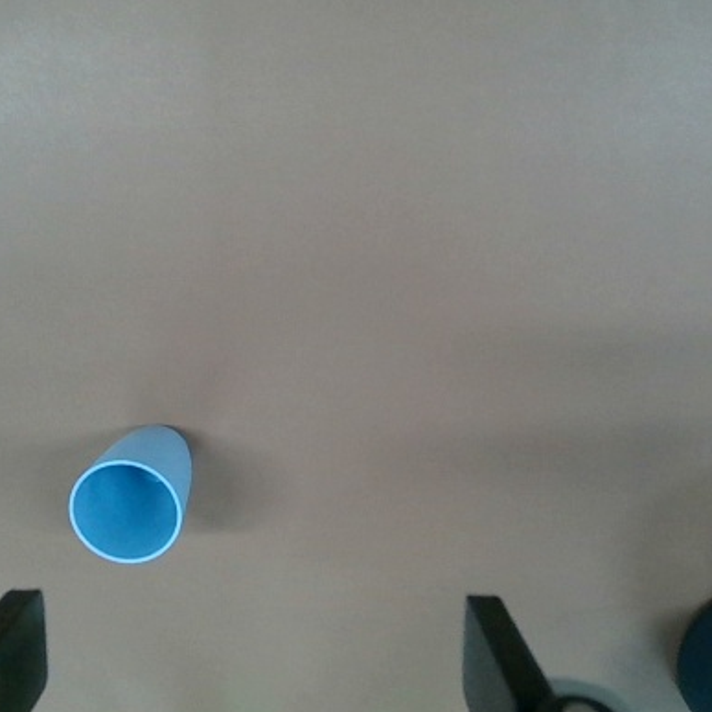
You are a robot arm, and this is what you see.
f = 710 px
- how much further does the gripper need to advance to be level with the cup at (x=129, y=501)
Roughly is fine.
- It's 15 in.
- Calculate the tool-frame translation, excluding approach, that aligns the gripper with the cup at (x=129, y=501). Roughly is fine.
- You'd move 5 in left and 4 in down.
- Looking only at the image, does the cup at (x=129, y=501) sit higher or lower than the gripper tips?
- In the image, the cup at (x=129, y=501) appears higher than the gripper tips.
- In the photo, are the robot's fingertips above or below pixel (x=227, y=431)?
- The robot's fingertips appear below pixel (x=227, y=431) in the photo.
